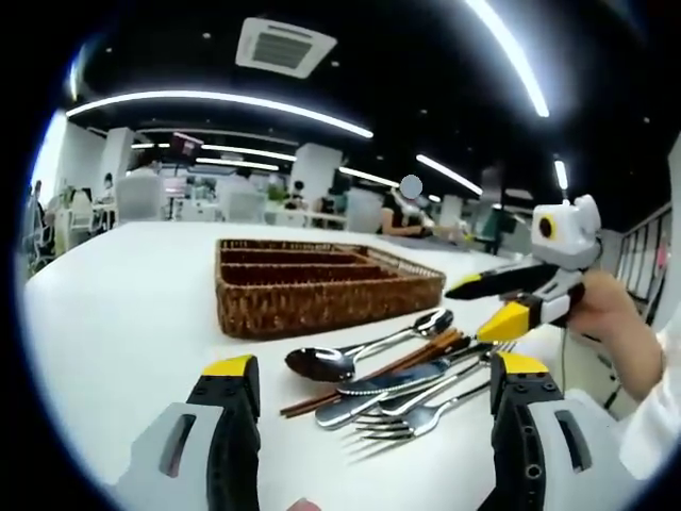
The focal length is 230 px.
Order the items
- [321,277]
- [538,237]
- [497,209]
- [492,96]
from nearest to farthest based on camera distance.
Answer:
[538,237]
[321,277]
[497,209]
[492,96]

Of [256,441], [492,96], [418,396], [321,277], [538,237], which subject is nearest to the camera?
[256,441]

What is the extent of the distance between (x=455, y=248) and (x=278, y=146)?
3.637 metres

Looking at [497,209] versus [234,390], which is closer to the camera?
[234,390]

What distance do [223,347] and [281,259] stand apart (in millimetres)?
212

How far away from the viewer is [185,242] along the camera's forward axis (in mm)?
463

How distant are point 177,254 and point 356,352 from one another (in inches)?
16.80

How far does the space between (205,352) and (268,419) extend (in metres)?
0.086

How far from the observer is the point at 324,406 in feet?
0.422

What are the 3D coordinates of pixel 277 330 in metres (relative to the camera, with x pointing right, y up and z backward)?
(-0.084, -0.067, -0.205)

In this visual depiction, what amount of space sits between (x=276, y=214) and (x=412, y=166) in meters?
2.867

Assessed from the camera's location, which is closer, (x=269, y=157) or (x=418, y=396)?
(x=418, y=396)

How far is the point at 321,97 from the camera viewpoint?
2428mm

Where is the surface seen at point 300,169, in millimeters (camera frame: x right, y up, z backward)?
(-1048, 1565, -3487)

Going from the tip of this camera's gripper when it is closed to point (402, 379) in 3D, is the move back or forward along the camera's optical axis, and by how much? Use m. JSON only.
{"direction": "forward", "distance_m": 0.042}

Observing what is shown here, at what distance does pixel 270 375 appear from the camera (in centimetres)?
14.7

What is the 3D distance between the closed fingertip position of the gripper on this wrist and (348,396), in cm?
4.9

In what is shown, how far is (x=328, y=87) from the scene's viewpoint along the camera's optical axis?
2.215 m

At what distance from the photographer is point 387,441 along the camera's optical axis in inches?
4.20

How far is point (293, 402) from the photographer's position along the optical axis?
12.6cm

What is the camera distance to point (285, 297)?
0.202 metres

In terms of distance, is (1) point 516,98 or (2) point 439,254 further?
(1) point 516,98

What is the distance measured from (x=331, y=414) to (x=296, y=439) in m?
0.031

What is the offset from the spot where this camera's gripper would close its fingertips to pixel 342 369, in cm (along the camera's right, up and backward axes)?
(-1.3, -3.0, -3.3)

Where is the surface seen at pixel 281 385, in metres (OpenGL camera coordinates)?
(-0.059, -0.090, -0.140)

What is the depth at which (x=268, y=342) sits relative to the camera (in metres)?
0.188

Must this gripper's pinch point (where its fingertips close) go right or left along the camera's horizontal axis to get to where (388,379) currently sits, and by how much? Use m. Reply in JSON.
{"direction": "right", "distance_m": 0.024}
